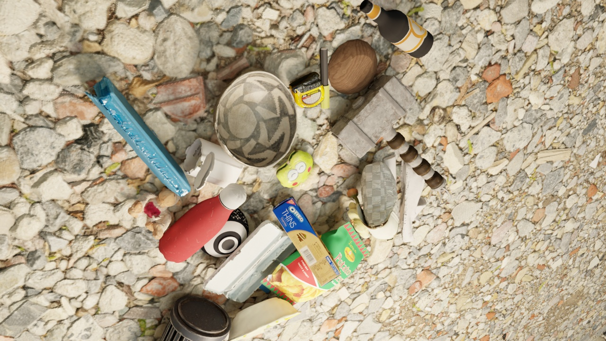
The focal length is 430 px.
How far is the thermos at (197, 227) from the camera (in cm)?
84.9
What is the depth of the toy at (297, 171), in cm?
96.4
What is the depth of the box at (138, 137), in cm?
75.8
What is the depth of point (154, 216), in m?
0.808
